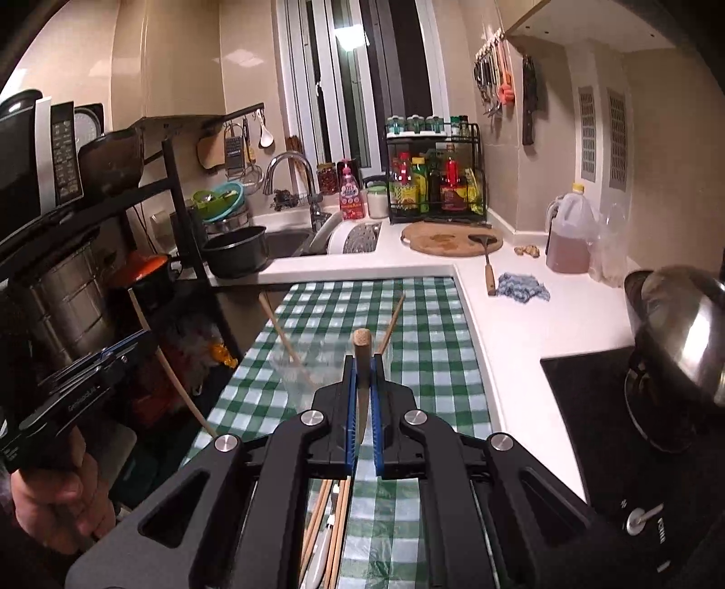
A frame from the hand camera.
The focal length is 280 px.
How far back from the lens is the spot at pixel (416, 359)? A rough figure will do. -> The spot at pixel (416, 359) sits about 519 millimeters away.
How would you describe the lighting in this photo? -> The room is lit by artificial indoor light, with the lower left area quite dark.
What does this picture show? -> A black gripper holds a wooden-handled item above a checked cloth in a home kitchen with a sink, a stove, pots and bottles of condiments around it.
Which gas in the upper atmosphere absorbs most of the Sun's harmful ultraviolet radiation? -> Ozone
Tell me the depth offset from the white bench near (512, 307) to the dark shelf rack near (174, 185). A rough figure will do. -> That's about 137 millimeters.
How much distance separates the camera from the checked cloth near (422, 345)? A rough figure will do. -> Approximately 553 millimeters.
